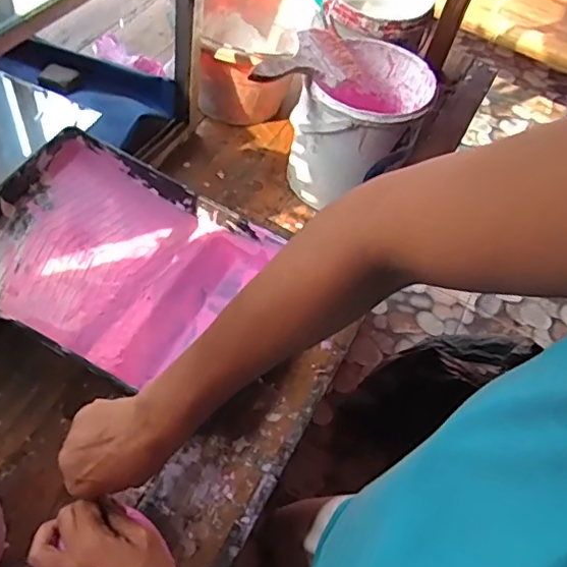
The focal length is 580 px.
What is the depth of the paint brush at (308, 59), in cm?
76.2
